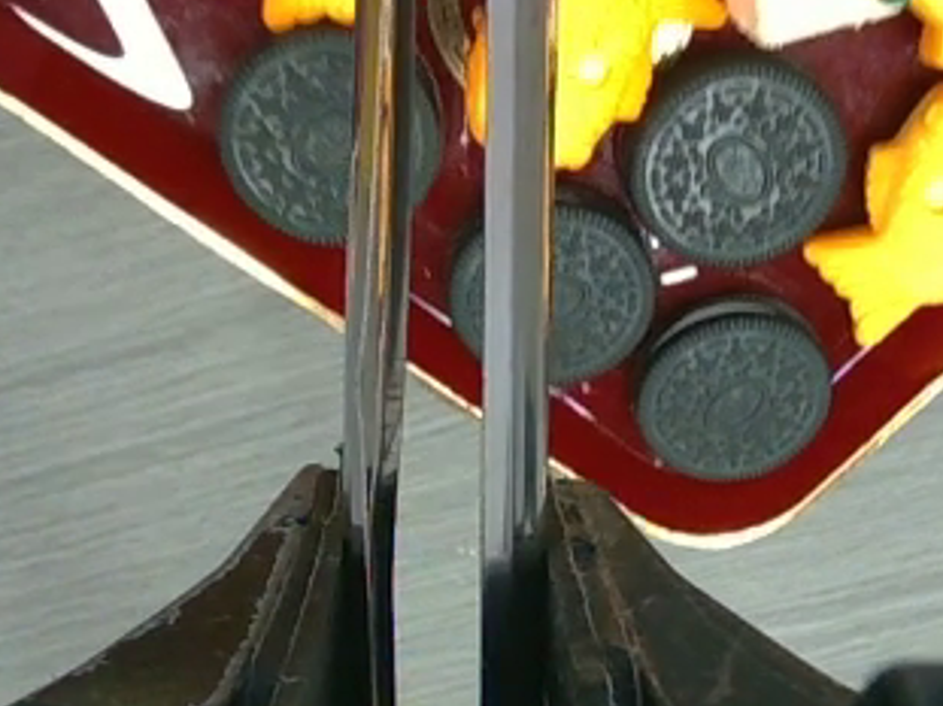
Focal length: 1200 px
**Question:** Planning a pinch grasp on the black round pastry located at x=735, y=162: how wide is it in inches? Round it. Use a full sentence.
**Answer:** The breadth of the black round pastry located at x=735, y=162 is about 2 in.

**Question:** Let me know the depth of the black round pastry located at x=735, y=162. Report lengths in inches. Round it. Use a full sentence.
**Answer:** Seen from the camera, the black round pastry located at x=735, y=162 lies at a depth of 10 in.

